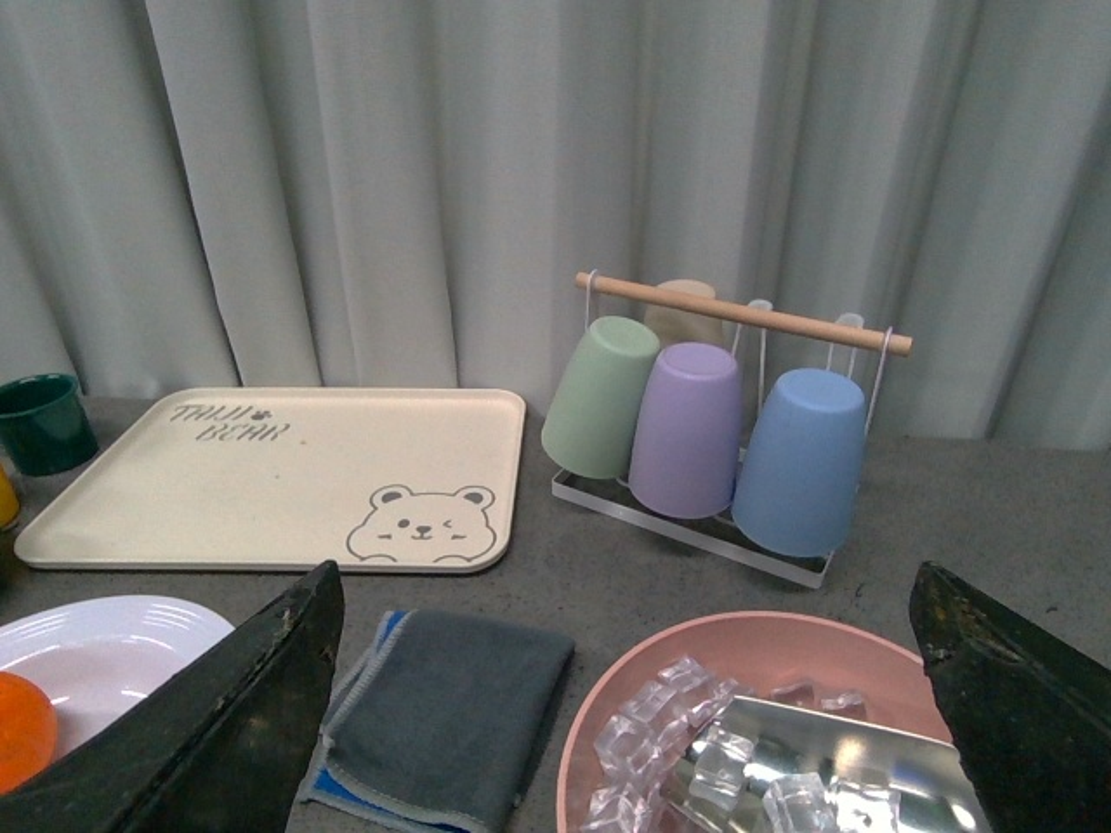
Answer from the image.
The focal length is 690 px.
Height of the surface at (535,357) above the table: 68 millimeters.
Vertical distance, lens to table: 351 millimeters.
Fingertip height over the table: 282 millimeters.
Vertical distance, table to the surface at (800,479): 113 millimeters.
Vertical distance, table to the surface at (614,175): 245 millimeters.
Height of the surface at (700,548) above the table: 0 millimeters.
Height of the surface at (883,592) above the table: 0 millimeters.
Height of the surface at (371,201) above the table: 226 millimeters.
